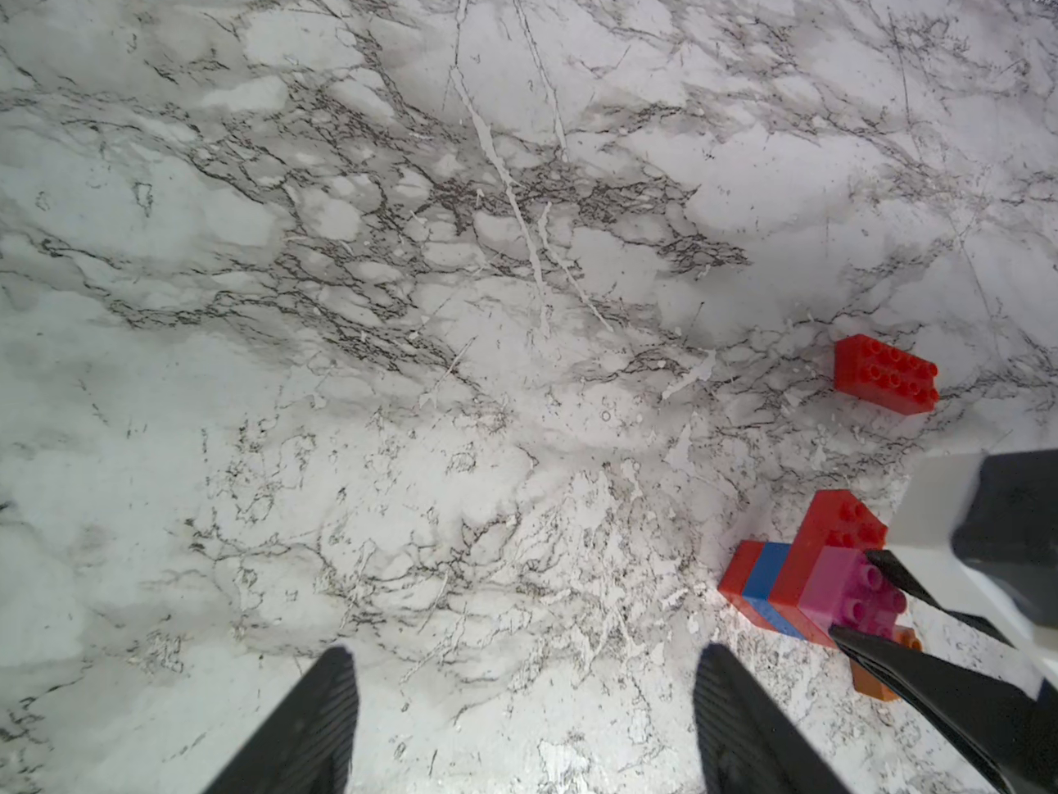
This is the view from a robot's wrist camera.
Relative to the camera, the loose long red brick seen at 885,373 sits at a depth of 34cm.
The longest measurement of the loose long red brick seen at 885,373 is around 7cm.
